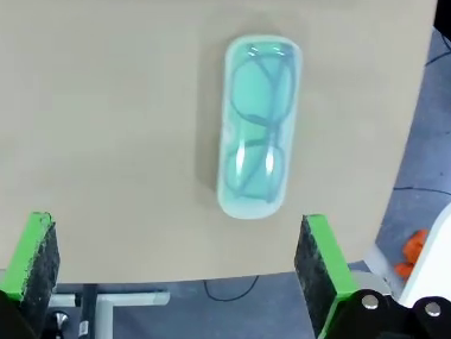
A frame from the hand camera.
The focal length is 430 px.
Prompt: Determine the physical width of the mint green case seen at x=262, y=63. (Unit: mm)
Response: 59 mm

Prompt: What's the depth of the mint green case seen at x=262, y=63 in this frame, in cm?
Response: 32.5 cm

